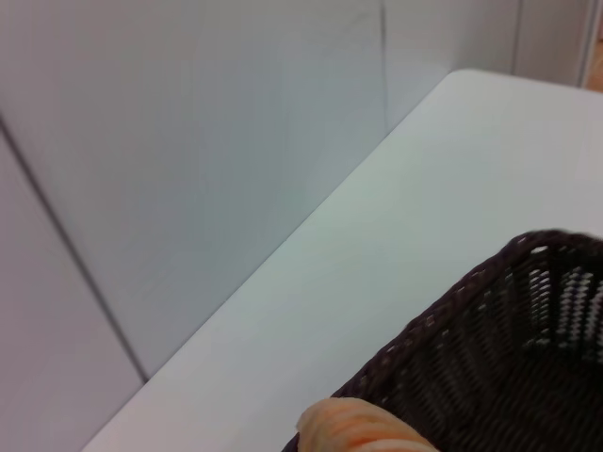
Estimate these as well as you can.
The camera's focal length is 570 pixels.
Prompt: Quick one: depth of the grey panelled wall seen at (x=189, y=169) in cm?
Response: 43.9 cm.

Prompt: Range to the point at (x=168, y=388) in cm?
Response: 49.9 cm.

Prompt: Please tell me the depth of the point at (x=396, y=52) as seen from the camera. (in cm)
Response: 63.2 cm.

